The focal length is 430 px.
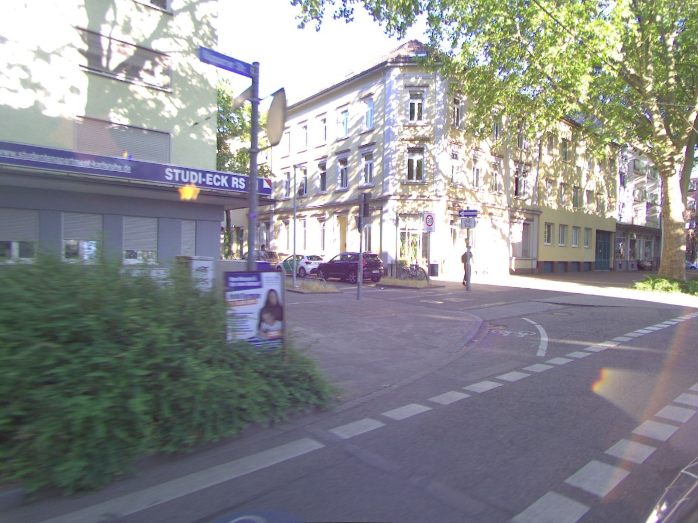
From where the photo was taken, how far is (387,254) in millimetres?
26341

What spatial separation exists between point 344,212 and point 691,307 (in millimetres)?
19886

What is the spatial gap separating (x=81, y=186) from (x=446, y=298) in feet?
40.3

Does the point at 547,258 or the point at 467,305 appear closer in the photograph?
the point at 467,305

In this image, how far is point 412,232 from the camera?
31837mm

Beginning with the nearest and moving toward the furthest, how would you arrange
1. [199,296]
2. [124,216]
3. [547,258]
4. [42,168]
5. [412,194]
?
[199,296] → [42,168] → [124,216] → [412,194] → [547,258]

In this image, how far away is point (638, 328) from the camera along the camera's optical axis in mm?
9399

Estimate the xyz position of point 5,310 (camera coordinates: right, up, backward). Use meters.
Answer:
(-2.61, -0.36, -3.29)

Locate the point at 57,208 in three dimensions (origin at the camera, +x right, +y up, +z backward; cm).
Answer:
(-911, 161, -1347)

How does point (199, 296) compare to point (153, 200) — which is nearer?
point (199, 296)

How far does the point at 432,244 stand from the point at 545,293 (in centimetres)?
965

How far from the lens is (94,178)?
1292 cm

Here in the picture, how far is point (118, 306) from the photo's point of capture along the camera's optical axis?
4.03 m

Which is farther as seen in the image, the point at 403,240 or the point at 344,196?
the point at 344,196

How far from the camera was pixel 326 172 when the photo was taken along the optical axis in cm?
3112

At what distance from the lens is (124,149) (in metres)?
15.0

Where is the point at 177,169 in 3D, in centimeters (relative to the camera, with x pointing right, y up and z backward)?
(-574, 298, -1449)

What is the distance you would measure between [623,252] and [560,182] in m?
23.8

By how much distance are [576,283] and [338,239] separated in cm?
1499

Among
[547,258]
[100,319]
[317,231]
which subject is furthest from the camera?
[547,258]

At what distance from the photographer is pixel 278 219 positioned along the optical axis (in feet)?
119

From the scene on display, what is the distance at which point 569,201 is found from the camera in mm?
37322

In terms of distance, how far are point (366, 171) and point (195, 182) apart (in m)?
16.3
